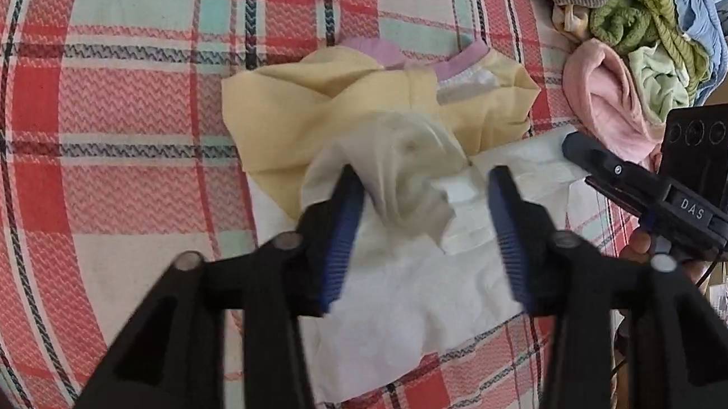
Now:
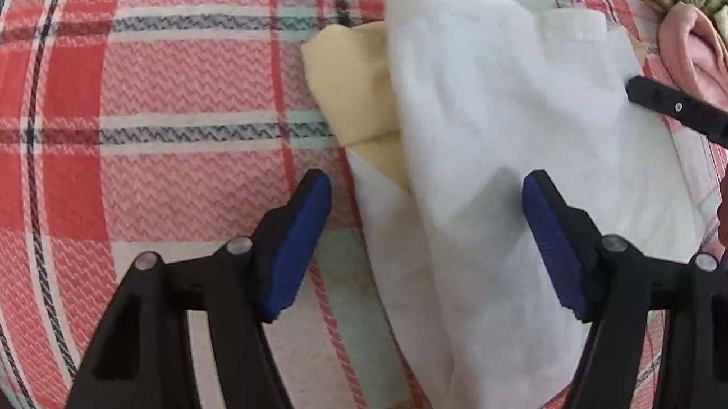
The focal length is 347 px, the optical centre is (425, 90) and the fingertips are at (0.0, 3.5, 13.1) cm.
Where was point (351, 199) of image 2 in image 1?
[246, 208]
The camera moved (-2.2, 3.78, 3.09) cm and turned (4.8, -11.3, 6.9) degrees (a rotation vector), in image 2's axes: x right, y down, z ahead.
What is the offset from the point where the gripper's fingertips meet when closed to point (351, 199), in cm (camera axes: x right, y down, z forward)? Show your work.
In image 1: (246, 208)
Lens distortion: too large to triangulate
Estimated depth ≈ 12.3 cm
Right of the camera ≈ -2.8 cm
Down from the camera ≈ 4.1 cm
From the fingertips = (right, down, depth) − fingertips = (-2.8, 4.1, 12.3) − (0.0, 3.5, 13.1) = (-2.8, 0.6, -0.8) cm
Between the fingers? maybe
